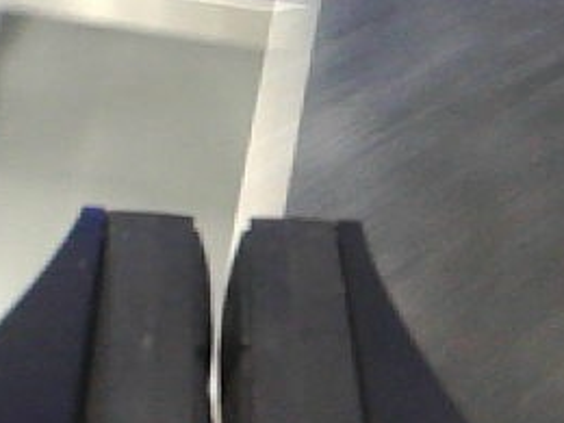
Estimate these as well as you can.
From the camera, how far is the point at <519, 135>? Answer in cm. Roughly is fine. 29
Please compare the point at <523, 335> and the point at <233, 404> and say which is nearer to the camera. point at <233, 404>
What's the distance from my viewpoint to the point at <35, 70>? Answer in cm. Roughly is fine. 126
Distance from camera: which is greater, the point at <372, 42> or the point at <124, 16>? point at <124, 16>
what depth is the point at <92, 367> at
Answer in cm. Roughly is fine. 10
Could you tell me how far apart the point at <523, 335> and the point at <519, 135> really are? Answer in cm. Roughly is fine. 6
